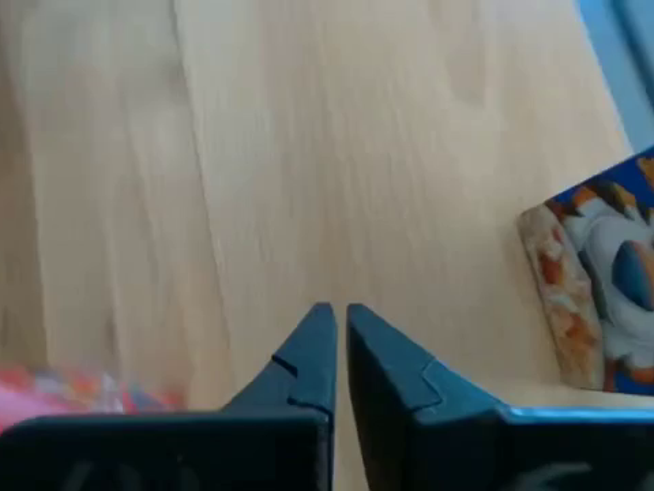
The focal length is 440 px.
**For this image, determine the depth of the spot at pixel (616, 216). Use mm. Digits only.**
142

**Could you work out the distance between the spot at pixel (551, 315) and the spot at pixel (180, 287), in mm? Digits only.**
226

**Does the spot at pixel (397, 244) fall at a range of less than 300 mm from the camera? True or false?**
True.

**farther from camera: the spot at pixel (44, 368) or the spot at pixel (551, 315)?**
spot at pixel (44, 368)

**Camera-to-spot at pixel (455, 265) range, in mm? Digits only.**
182

